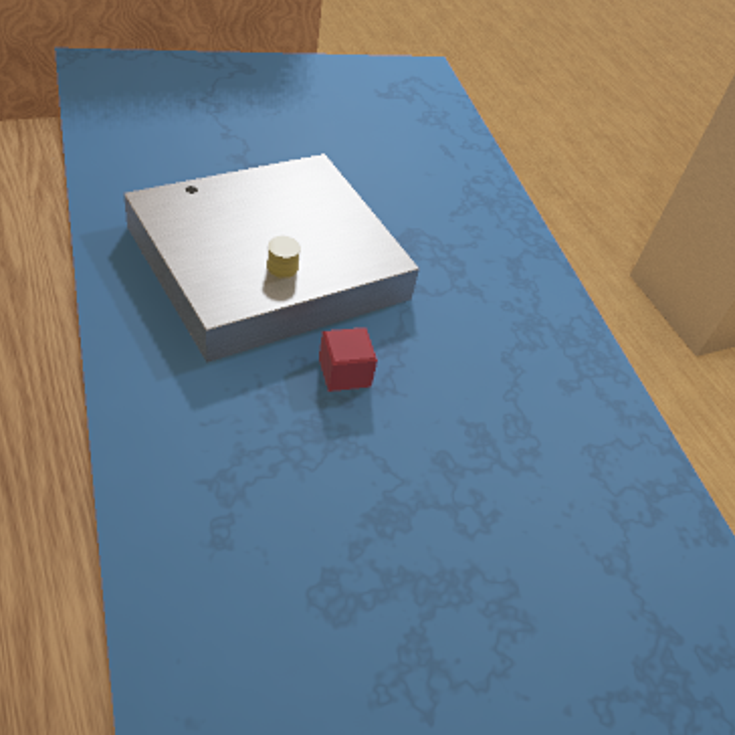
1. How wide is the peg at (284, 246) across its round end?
0.7 inches
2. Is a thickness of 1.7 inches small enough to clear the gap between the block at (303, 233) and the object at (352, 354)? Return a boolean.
false
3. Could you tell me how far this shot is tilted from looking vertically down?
42 degrees
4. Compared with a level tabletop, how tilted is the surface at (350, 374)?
90 degrees
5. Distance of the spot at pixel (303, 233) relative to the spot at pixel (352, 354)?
4.0 inches
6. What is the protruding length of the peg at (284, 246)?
0.6 inches
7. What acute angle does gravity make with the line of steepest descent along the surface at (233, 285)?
90 degrees
